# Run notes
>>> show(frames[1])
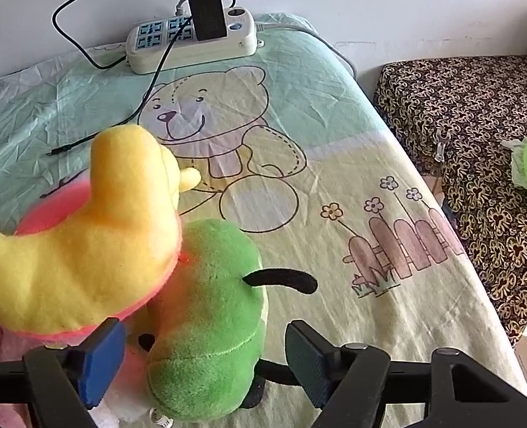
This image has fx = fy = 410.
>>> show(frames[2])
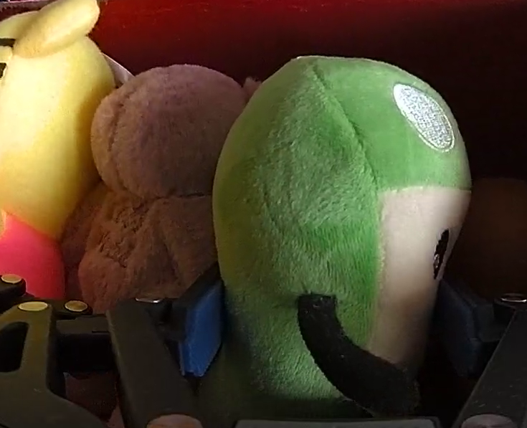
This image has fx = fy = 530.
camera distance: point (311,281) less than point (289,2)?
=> yep
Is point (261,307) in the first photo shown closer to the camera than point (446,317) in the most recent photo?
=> nope
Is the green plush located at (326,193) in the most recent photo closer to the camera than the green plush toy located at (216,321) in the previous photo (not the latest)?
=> yep
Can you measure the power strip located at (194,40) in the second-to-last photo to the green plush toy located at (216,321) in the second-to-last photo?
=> 38.6 cm
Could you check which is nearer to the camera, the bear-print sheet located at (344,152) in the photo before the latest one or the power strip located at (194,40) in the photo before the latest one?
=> the bear-print sheet
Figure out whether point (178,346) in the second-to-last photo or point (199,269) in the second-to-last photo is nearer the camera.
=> point (178,346) in the second-to-last photo
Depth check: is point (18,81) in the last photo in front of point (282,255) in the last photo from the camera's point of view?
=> nope
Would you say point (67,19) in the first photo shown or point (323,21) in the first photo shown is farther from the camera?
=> point (323,21) in the first photo shown
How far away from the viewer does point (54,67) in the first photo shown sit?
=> 51.0 cm
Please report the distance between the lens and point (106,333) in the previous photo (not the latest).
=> 10.5 cm
